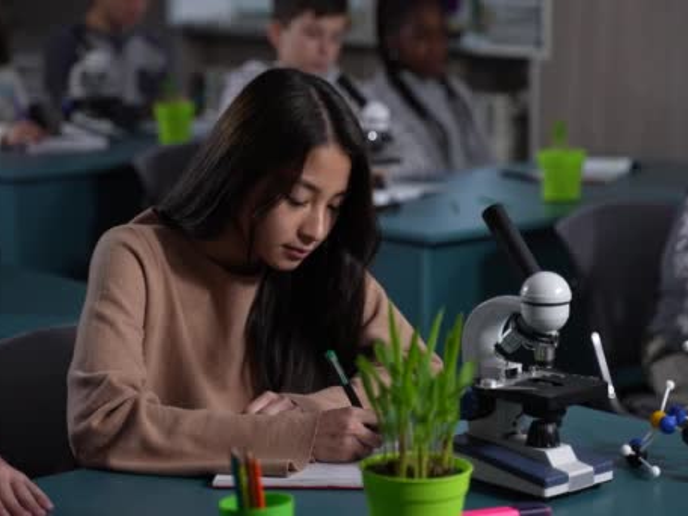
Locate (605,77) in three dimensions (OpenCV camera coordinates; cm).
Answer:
(95, -65, 503)

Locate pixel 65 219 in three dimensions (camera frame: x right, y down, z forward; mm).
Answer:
(-861, -119, 4306)

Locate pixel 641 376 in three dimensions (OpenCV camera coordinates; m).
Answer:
(0.65, 0.26, 3.02)

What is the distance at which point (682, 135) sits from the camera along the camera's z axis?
476cm

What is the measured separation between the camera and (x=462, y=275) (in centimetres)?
324

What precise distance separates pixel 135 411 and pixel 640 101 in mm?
3579

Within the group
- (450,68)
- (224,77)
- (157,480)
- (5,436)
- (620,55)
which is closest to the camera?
(157,480)

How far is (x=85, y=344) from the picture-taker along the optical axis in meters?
1.70

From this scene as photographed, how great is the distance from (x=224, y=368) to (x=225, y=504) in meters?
0.64

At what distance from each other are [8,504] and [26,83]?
6234mm

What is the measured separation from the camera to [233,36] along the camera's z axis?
730cm

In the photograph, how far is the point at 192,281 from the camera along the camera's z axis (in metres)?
1.88

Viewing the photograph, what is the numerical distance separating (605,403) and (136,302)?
41.8 inches

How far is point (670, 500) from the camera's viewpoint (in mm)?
1511

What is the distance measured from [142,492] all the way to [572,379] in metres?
0.50

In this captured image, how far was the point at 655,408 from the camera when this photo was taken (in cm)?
271

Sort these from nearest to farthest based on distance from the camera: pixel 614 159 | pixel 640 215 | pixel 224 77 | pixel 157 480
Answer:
pixel 157 480
pixel 640 215
pixel 614 159
pixel 224 77

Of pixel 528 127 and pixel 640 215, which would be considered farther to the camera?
pixel 528 127

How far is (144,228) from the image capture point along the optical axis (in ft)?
6.04

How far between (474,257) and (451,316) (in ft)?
0.50

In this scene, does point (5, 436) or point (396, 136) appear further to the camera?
point (396, 136)

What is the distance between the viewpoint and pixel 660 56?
4.81 meters
